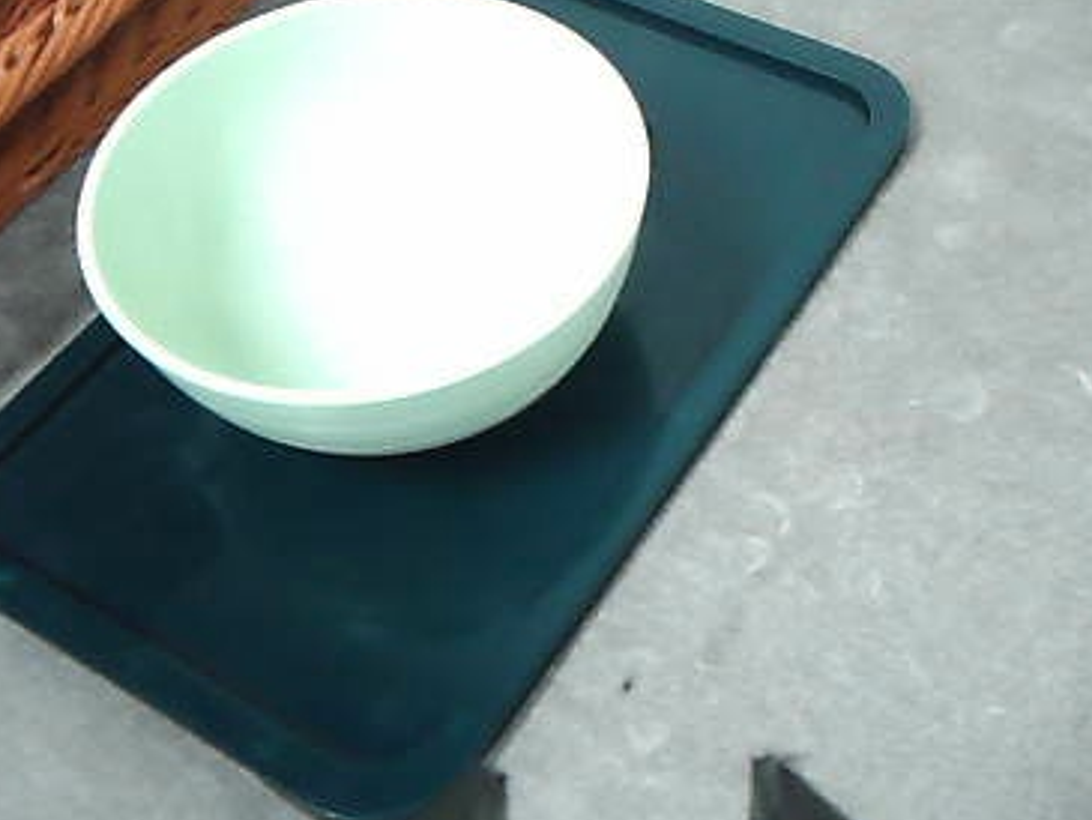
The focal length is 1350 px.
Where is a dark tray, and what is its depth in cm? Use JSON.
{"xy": [342, 620], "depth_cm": 32.2}
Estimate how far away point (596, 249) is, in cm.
33.5
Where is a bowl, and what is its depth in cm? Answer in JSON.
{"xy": [363, 213], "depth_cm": 37.3}
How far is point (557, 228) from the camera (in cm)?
35.4
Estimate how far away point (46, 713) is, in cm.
31.8
